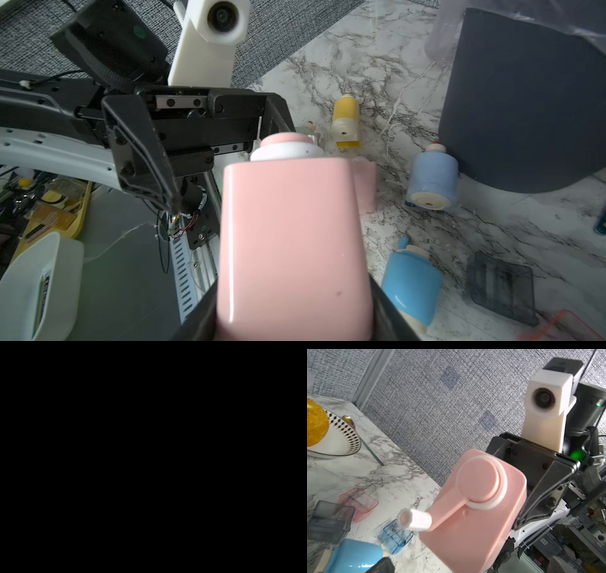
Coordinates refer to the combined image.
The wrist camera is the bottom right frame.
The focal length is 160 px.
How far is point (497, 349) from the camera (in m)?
0.608
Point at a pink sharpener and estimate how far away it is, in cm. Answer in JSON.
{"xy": [478, 511], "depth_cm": 10.2}
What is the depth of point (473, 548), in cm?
9.8
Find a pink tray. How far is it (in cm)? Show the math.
Location: (360, 501)
Opposite edges: (349, 490), (367, 514)
Size in the image = √((367 - 349)² + (514 - 490)²) = 30 px
Real size ≈ 6.8 cm
Depth = focal length · real size / size in the image = 160 · 6.8 / 30 = 36.3 cm
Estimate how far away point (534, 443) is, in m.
0.183
